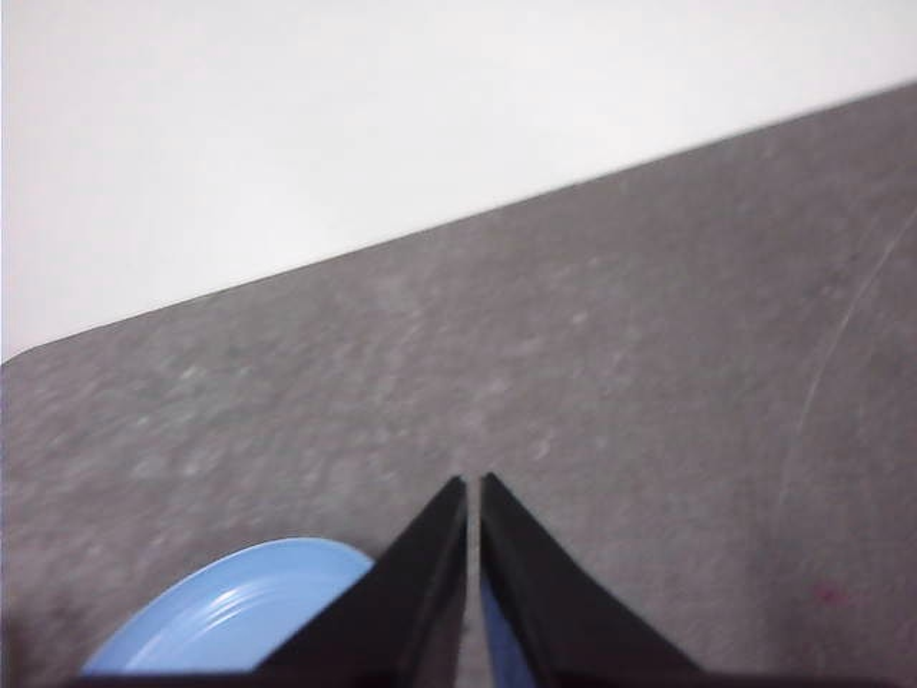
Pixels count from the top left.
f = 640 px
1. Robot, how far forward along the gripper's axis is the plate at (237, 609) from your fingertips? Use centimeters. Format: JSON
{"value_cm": 17.7}
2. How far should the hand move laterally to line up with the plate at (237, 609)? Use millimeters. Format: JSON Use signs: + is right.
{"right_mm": -129}
